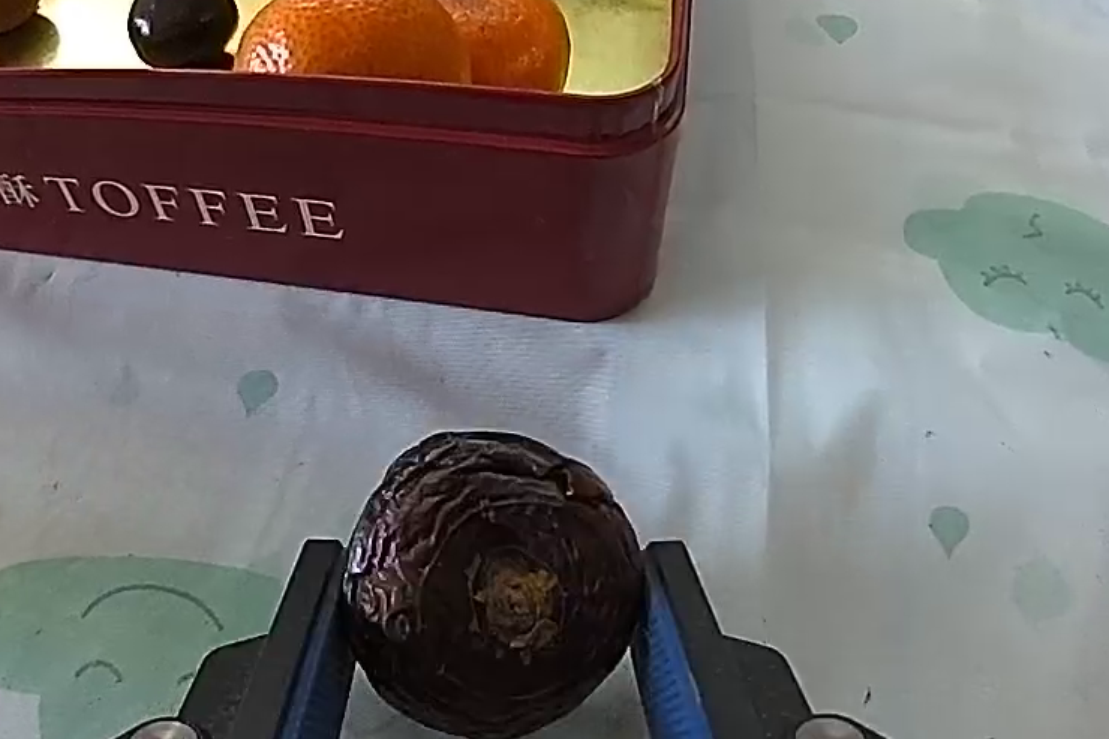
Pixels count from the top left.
> Were this image turned on its side counterclockwise, would the dark cherry at (183, 21) be shown above or below the mandarin at (358, 21)?
Below.
> If a reach ended at the mandarin at (358, 21) instead of the dark cherry at (183, 21), which way must the arm go to fix it, right or left?
Left.
> With fake shallow focus locked on the nearest part of the scene, which of the small brown round fruit at (492, 556) or the dark cherry at (183, 21) would look softer?
The dark cherry.
> A graduated filter darkens the photo progressively toward its bottom edge. Which of the mandarin at (358, 21) or the small brown round fruit at (492, 556) gets darkened more?
The small brown round fruit.
